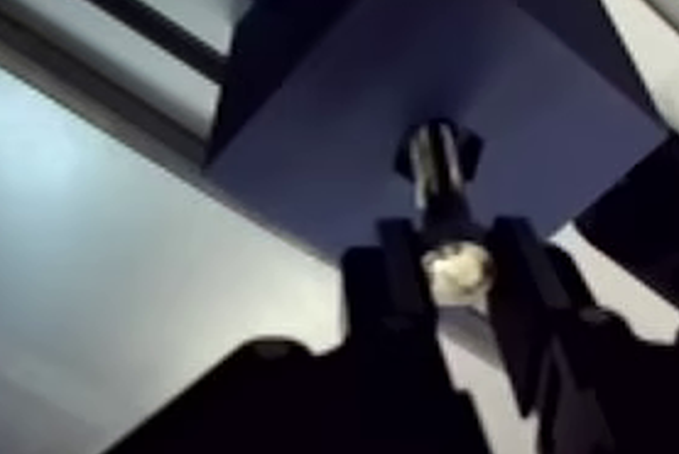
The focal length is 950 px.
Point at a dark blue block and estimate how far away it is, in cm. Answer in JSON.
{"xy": [420, 20], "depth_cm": 18.5}
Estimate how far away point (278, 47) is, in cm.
21.3
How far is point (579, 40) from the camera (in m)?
0.20
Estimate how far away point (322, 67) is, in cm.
19.2
